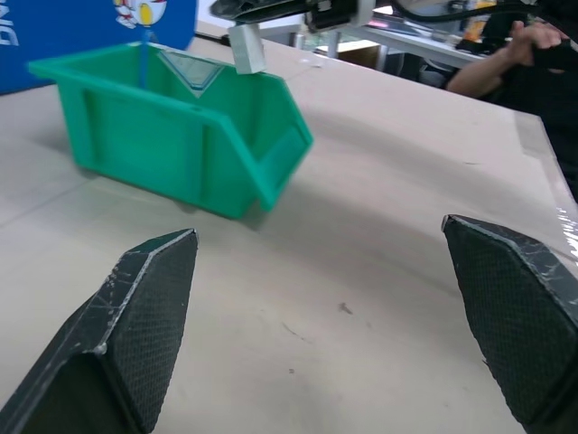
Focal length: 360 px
Compared to 40 millimeters, is the white coupler at (x=247, y=47) wider? Answer yes or no.
Answer:
No
If I'm looking through this camera, how far away is the white coupler at (x=247, y=47)? In mm, please.
Answer:
264 millimeters
